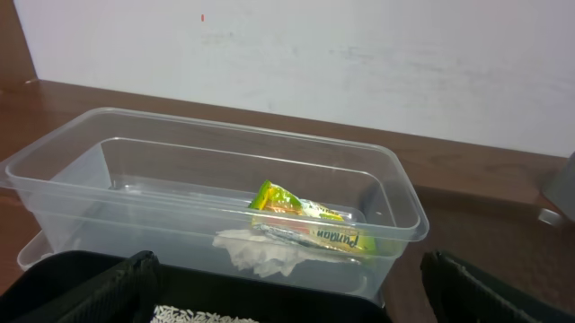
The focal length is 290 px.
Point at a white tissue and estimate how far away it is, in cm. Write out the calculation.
Pixel: (262, 254)
Edges: (269, 275), (280, 241)
Size in the image = sqrt((280 - 269)^2 + (275 - 241)^2) = 36 px
Physical size ≈ 2.9 cm
Distance from the camera = focal length * physical size / size in the image = 290 * 2.9 / 36 = 23.4 cm
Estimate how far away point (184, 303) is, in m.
0.239
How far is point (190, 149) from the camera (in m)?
0.326
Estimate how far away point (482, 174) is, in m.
0.518
